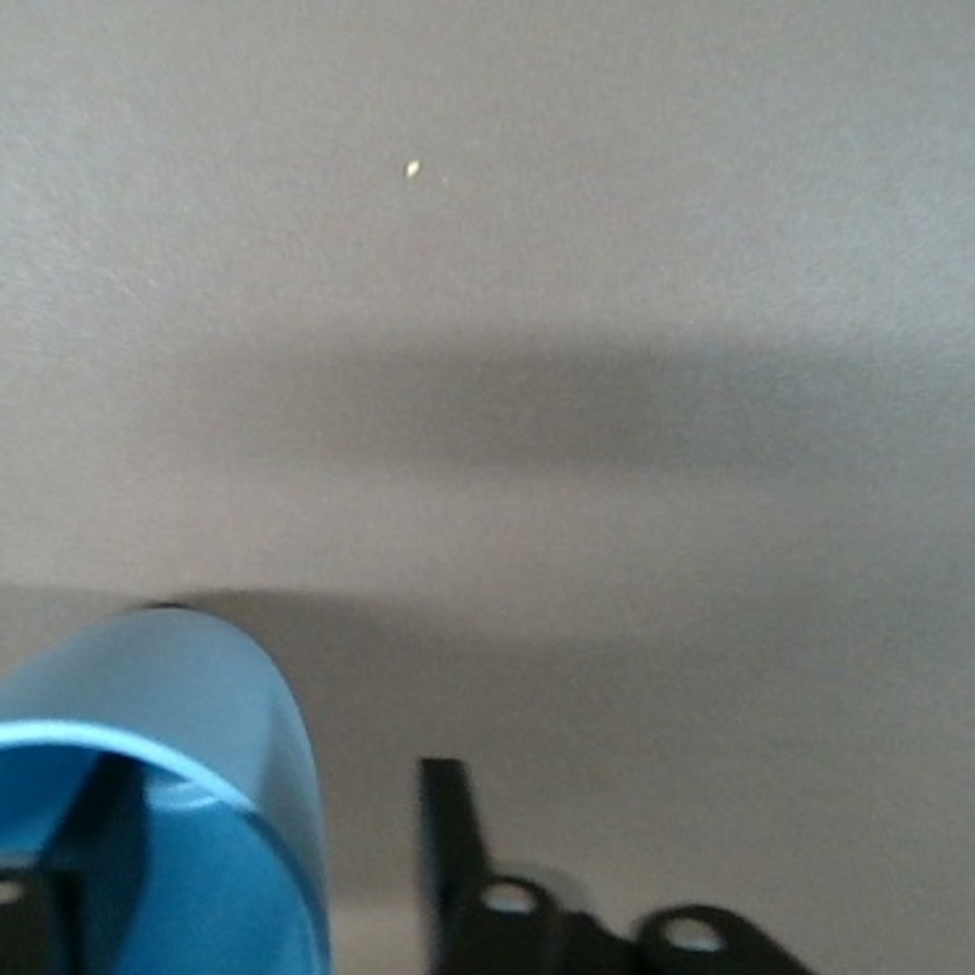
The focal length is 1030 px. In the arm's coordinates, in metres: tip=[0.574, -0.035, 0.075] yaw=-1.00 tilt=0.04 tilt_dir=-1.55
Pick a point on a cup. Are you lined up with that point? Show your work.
Cup: at (183, 736)
Spot straight below the gripper: (283, 770)
Gap right in the image ≈ -0.012 m
Gap up in the image ≈ 0.026 m
Image right, in the arm's axes = (cos(yaw), sin(yaw)) = (cos(-1.00), sin(-1.00)) = (0.540, -0.841)
Image up, in the arm's axes = (-sin(yaw), cos(yaw)) = (0.841, 0.540)
Move = gap right × image right + gap up × image up = -0.012 × (0.540, -0.841) + 0.026 × (0.841, 0.540) = (0.015, 0.024) m
Goal = tip + move = (0.574, -0.035) + (0.015, 0.024) = (0.589, -0.011) m
Length of the move = √(0.015² + 0.024²) = 0.028 m
Lined up (within 0.02 m)? 0.028 ≥ 0.02, so no
